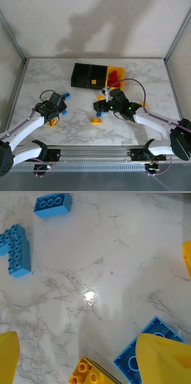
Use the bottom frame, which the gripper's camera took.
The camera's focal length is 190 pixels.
### right shift needed to reach the yellow studded brick at pixel (87, 374)?
a: No
b: Yes
b

### right shift needed to reach the flat blue brick at pixel (127, 357)?
a: No
b: Yes
b

### Robot self-check: advance 4 centimeters in gripper direction; still short of the flat blue brick at pixel (127, 357)?
a: Yes
b: No
a

### please estimate depth for the yellow studded brick at pixel (87, 374)
a: 13 centimeters
b: 20 centimeters
c: 32 centimeters
b

### Up or down, going by the wrist camera, to point the end effector at the yellow studded brick at pixel (87, 374)?
a: up
b: down
b

